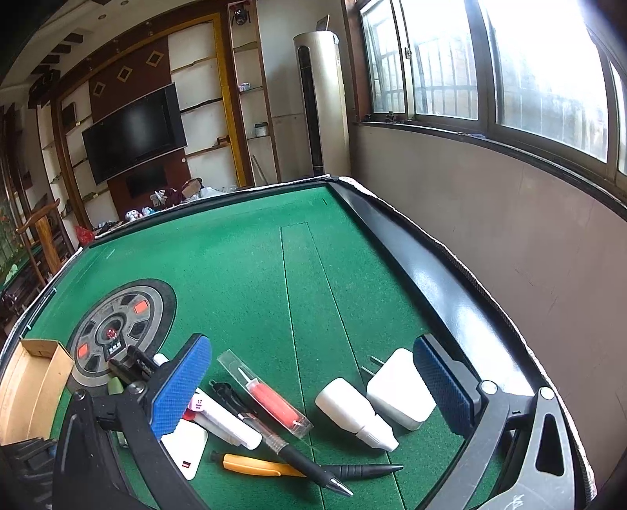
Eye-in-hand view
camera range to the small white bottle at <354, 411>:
5.0 in
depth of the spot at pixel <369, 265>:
11.6 in
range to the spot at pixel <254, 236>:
15.6 in
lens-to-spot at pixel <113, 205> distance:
80.2 in
